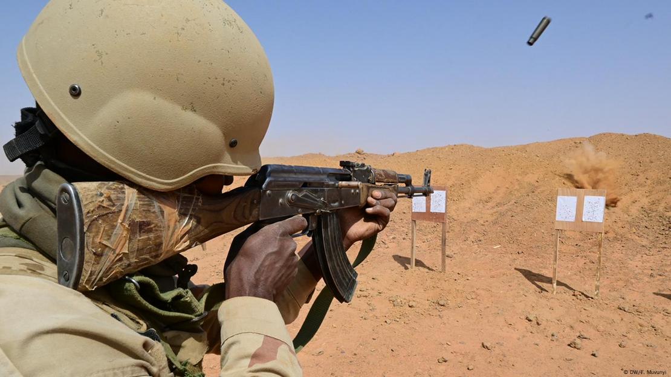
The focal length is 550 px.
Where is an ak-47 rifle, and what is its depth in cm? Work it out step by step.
Location: (199, 217)
Edge pixels: (59, 236), (432, 190)
Size in pixels = √((432 − 59)² + (236 − 190)²) = 376 px
True size ≈ 64.0 cm
Depth = focal length × true size ÷ size in pixels = 550 × 64.0 ÷ 376 = 93.6 cm
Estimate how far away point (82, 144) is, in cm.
82.9
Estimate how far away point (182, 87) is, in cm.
87.8
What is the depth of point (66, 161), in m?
0.860
